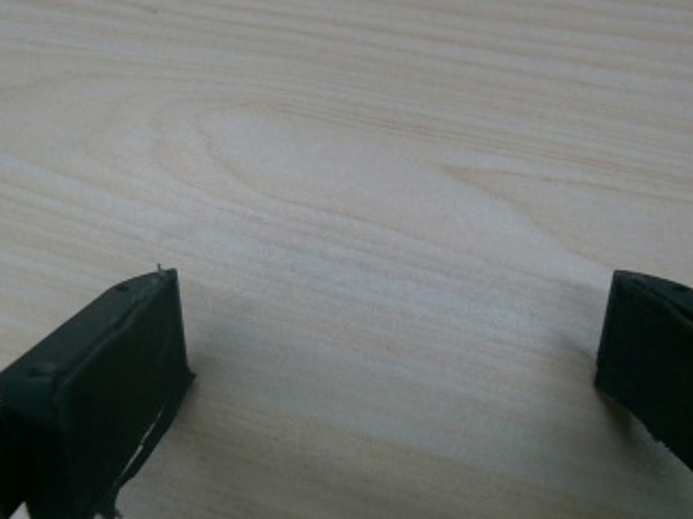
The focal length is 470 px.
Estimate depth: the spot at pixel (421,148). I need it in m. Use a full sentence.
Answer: The picture puts the spot at pixel (421,148) at a depth of 0.126 metres.
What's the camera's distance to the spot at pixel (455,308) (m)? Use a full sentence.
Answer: Relative to the camera, the spot at pixel (455,308) sits at a depth of 0.104 metres.
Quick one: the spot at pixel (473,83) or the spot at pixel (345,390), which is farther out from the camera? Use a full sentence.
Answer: Of the two, the spot at pixel (345,390) and the spot at pixel (473,83), the farther is the spot at pixel (473,83).
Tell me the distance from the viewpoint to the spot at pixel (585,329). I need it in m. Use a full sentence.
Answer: The spot at pixel (585,329) lies at roughly 0.102 metres from the camera.
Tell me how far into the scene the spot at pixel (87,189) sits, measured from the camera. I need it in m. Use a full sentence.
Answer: The range from the camera to the spot at pixel (87,189) is 0.121 metres.
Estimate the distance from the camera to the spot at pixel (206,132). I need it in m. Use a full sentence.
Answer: The spot at pixel (206,132) is at a depth of 0.129 metres.
